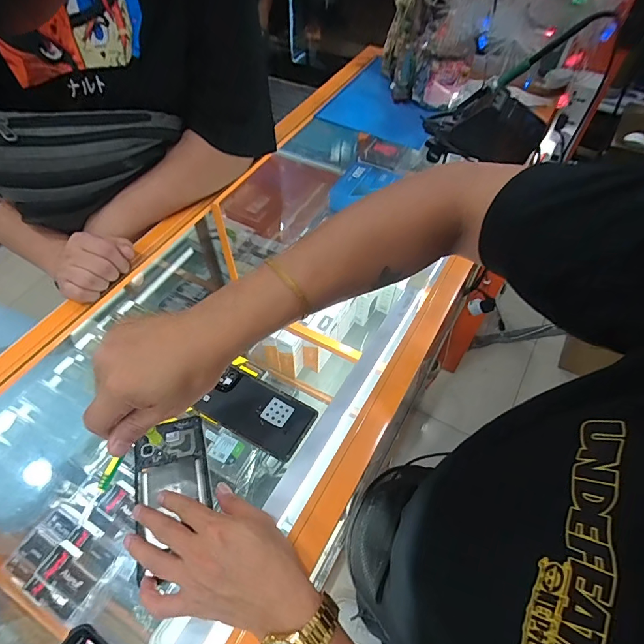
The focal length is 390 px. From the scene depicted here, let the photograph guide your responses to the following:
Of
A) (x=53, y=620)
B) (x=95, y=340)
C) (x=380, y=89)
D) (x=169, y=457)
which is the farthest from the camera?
(x=380, y=89)

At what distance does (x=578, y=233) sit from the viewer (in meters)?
0.268

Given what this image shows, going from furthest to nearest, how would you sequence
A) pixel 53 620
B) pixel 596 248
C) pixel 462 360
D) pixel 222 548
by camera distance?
1. pixel 462 360
2. pixel 53 620
3. pixel 222 548
4. pixel 596 248

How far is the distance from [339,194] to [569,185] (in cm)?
73.8

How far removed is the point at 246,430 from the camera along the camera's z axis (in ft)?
1.350

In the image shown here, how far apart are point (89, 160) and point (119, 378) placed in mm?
421

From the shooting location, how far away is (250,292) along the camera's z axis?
0.305 meters

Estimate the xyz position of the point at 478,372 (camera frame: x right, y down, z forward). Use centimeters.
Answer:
(70.4, 24.3, 172.4)

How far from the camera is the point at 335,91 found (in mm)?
920

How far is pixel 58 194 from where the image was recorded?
1.824ft

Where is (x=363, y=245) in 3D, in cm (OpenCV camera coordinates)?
(3.3, -5.8, 31.9)

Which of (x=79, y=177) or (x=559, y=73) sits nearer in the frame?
(x=79, y=177)

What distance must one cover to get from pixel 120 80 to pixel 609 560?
0.734 m

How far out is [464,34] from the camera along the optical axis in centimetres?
75.2

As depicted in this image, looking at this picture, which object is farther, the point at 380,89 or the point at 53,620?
the point at 380,89

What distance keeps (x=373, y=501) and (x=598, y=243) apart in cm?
50.8

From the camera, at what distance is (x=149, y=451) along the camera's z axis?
0.391m

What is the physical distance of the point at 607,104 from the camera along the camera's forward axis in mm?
1888

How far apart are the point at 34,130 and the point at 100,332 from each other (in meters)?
0.402

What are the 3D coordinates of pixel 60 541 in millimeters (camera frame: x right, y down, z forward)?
(-390, 330, 532)

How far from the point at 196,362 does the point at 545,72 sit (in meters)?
0.914

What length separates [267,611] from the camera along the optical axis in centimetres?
26.8
